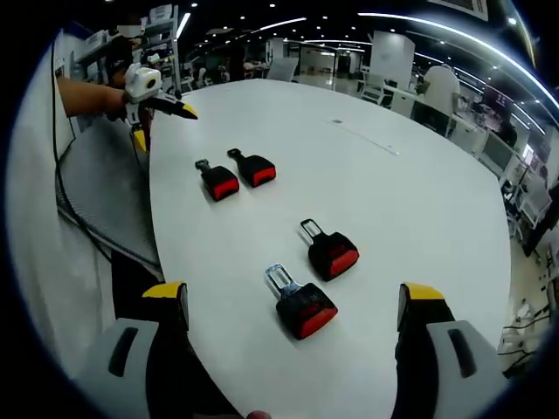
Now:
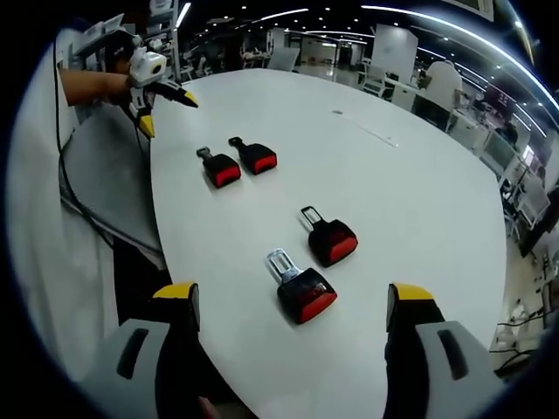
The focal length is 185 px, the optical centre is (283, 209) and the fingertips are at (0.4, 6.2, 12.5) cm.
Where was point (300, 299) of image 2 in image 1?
[299, 315]
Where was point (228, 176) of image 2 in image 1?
[226, 189]
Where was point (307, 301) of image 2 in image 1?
[307, 317]
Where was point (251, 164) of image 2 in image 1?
[250, 176]
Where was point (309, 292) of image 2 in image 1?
[309, 308]
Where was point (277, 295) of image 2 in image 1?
[276, 311]
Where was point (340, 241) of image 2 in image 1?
[340, 254]
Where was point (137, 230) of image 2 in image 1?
[135, 243]
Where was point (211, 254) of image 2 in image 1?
[210, 268]
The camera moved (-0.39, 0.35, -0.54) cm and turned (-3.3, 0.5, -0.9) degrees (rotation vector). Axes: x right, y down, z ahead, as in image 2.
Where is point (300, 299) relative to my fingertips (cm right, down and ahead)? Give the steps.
Same point in image 1: (299, 315)
Lens distortion: too large to triangulate
Depth by eye ≈ 17.1 cm
Right of the camera ≈ 1.7 cm
Down from the camera ≈ 9.1 cm
Offset = (right, down, depth) - fingertips = (1.7, 9.1, 17.1) - (0.4, 6.2, 12.5) = (1.3, 2.9, 4.6) cm
Is that point where the fingertips would close? no
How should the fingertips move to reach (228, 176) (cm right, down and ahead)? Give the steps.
Same point in image 1: (226, 189)
Lens distortion: small
With the camera's turn undone = (226, 189) rotated by (3.3, -0.5, 0.9) degrees = (224, 177)
Parallax in x = 224 - 228 = -4 px, too small to triangulate
Depth by eye ≈ 30.3 cm
Right of the camera ≈ -9.4 cm
Down from the camera ≈ -5.6 cm
Offset = (right, down, depth) - fingertips = (-9.4, -5.6, 30.3) - (0.4, 6.2, 12.5) = (-9.8, -11.8, 17.8) cm
Is that point where the fingertips would close? no
